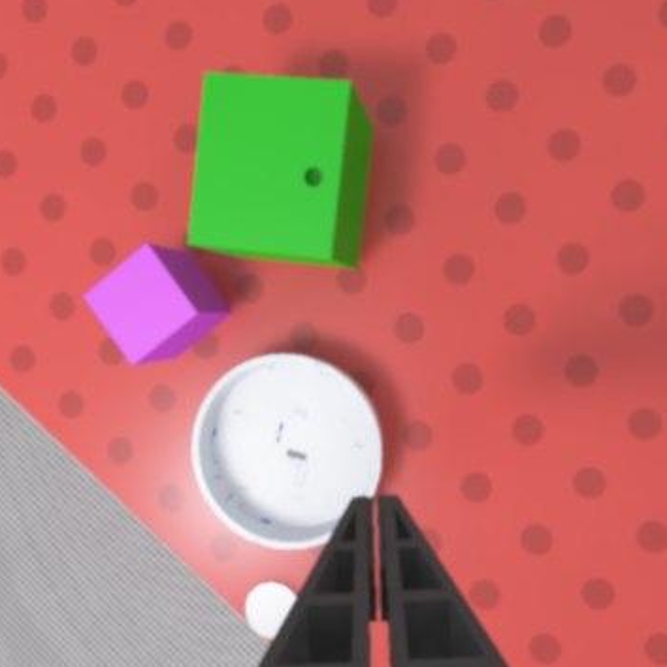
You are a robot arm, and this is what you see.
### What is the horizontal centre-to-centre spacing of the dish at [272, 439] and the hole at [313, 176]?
0.105 metres

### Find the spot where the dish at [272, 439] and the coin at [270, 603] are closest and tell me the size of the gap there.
0.025 metres

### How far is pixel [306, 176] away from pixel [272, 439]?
0.113 metres

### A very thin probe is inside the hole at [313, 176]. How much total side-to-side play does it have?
0.007 metres

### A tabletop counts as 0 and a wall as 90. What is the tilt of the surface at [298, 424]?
0 degrees

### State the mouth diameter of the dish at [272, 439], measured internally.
0.074 metres

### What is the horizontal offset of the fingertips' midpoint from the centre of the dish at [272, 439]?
0.048 metres

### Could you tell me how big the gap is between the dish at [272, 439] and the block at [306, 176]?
0.038 metres

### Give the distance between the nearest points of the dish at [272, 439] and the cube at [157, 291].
0.023 metres

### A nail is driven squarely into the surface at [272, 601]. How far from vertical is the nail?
0 degrees

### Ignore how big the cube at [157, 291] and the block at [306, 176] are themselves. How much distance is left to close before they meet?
0.018 metres

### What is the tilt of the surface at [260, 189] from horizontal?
0 degrees

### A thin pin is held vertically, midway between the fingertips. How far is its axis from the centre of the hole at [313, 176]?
0.105 metres

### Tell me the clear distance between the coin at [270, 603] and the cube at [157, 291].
0.106 metres

